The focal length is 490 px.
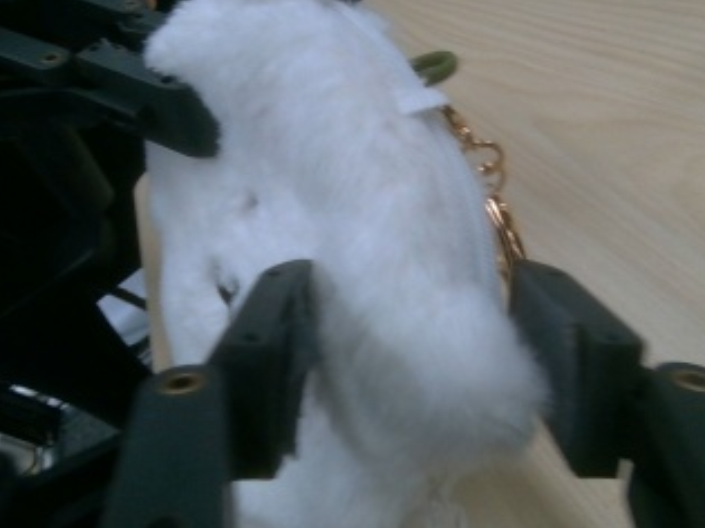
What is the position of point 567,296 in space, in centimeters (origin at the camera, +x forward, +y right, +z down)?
(8.4, 3.8, 0.6)

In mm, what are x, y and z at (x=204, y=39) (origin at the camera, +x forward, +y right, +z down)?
(128, -39, -59)

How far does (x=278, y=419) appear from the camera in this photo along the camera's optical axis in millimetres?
73

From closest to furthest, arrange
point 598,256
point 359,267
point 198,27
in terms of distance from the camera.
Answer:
point 359,267 < point 198,27 < point 598,256

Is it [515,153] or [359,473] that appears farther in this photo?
[515,153]

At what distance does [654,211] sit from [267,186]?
0.468ft

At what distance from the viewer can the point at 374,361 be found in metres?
0.091

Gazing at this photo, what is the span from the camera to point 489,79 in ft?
0.908

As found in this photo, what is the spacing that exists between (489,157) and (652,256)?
0.095 metres

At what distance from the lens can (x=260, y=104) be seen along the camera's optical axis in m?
0.128

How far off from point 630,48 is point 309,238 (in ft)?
0.717

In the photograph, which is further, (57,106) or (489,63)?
(489,63)

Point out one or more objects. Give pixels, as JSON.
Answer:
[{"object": "gold chain", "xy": [493, 191]}]

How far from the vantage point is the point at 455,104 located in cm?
27.9

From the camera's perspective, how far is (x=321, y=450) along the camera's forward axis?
3.98 inches

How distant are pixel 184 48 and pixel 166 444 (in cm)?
10.9

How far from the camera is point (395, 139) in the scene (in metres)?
0.118

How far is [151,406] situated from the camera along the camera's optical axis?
2.40 inches
